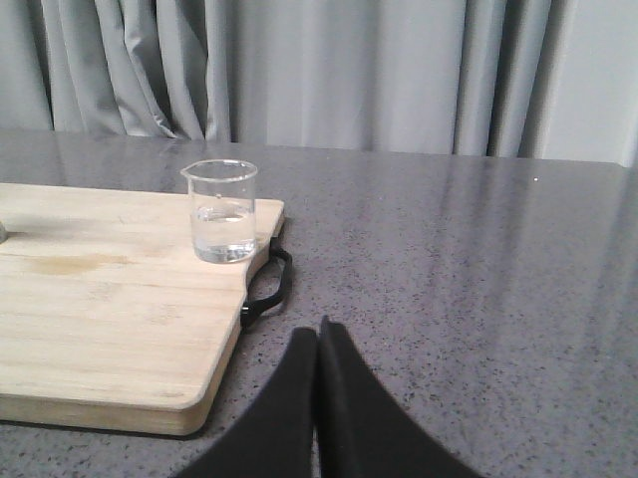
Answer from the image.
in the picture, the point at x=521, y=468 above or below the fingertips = below
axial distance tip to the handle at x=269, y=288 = 0.208 m
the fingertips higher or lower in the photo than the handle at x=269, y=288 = lower
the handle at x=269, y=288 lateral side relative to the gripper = left
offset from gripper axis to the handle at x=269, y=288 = 0.035 m to the left; 0.089 m down
